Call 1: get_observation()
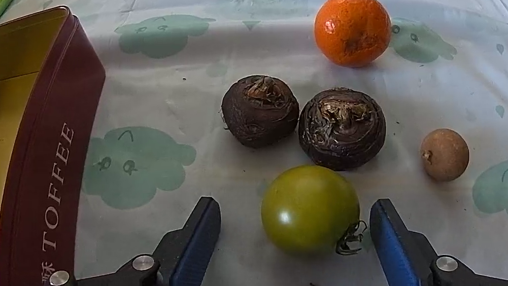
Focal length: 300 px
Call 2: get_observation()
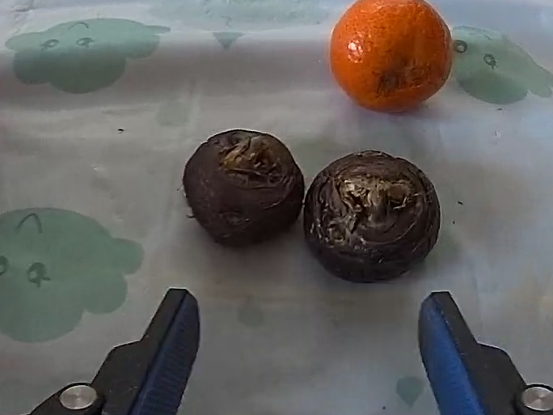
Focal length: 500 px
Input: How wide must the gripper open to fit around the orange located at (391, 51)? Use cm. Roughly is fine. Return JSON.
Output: {"answer_cm": 4}
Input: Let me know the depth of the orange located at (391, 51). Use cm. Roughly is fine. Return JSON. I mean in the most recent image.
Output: {"answer_cm": 15}
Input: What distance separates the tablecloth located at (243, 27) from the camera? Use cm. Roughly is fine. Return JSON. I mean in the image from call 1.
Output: {"answer_cm": 18}
